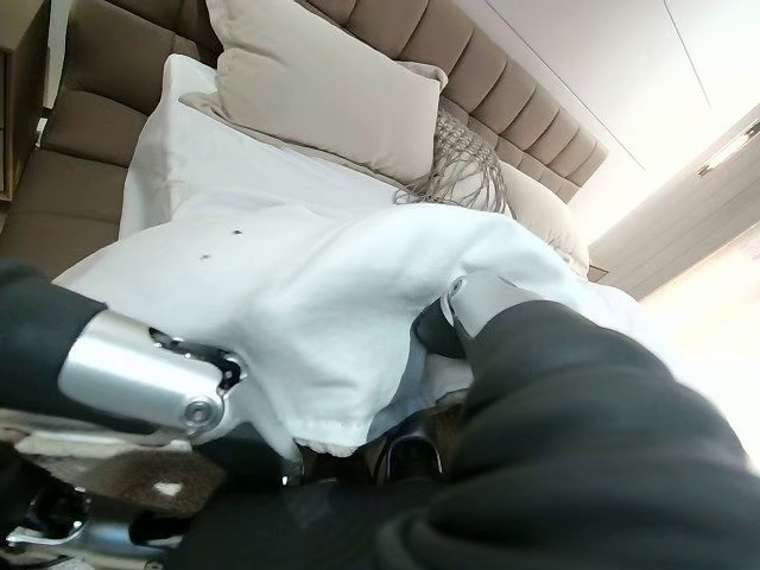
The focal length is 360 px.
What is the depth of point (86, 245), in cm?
58.4
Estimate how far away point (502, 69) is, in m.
1.28
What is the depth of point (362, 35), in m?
1.03
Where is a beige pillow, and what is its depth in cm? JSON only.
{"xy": [302, 82], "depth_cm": 80.3}
